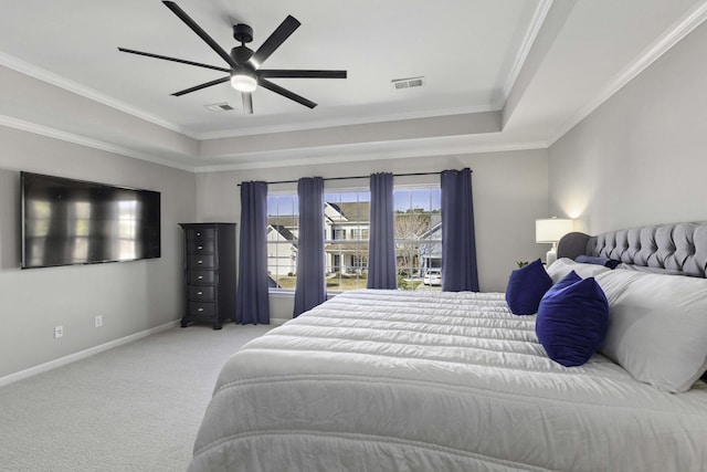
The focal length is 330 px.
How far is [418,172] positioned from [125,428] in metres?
4.02

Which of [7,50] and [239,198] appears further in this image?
[239,198]

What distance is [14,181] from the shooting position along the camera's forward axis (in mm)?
3205

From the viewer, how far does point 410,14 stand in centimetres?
229

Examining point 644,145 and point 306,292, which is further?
point 306,292

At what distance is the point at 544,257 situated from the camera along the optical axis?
168 inches

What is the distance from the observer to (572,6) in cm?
177

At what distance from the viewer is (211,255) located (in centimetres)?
489

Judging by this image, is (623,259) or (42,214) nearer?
(623,259)

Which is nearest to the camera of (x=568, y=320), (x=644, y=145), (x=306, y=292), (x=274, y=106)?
(x=568, y=320)

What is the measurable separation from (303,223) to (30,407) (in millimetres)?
3296

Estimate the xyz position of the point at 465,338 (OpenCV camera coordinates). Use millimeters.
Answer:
(595, 545, 1772)

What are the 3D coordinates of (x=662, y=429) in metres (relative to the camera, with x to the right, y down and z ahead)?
(0.97, 0.61, 1.05)

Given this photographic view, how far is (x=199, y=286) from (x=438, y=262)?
11.5 feet

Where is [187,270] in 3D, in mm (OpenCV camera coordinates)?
(-2475, 510, 4977)

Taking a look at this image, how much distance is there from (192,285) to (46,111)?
2.73 metres

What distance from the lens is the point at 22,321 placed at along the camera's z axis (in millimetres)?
3248

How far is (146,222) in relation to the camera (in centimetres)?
448

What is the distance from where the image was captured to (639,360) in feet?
4.20

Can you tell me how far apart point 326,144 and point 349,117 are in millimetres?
443

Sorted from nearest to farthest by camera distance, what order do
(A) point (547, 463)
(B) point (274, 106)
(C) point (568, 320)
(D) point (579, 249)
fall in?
(A) point (547, 463)
(C) point (568, 320)
(D) point (579, 249)
(B) point (274, 106)

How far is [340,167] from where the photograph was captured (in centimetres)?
491

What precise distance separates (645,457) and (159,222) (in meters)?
5.22
